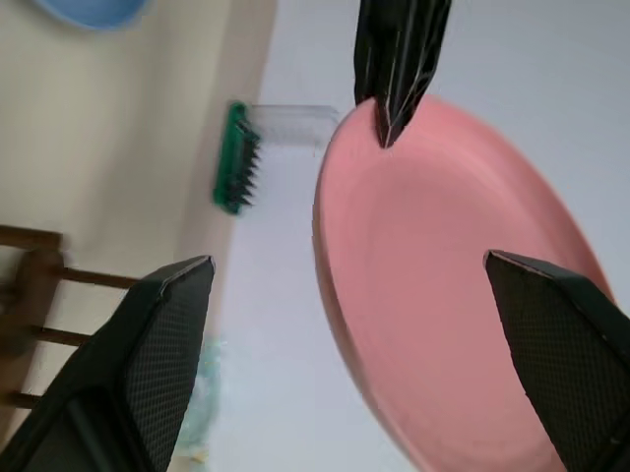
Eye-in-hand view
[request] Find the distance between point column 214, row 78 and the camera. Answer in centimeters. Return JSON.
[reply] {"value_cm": 49.0}
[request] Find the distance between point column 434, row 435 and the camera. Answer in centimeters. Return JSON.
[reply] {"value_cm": 13.2}
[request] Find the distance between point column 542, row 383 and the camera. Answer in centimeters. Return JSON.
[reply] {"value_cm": 7.6}
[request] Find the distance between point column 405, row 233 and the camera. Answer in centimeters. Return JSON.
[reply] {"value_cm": 17.6}
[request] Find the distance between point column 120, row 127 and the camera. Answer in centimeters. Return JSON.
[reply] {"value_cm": 31.1}
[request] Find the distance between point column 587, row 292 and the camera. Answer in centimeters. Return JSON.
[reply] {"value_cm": 7.2}
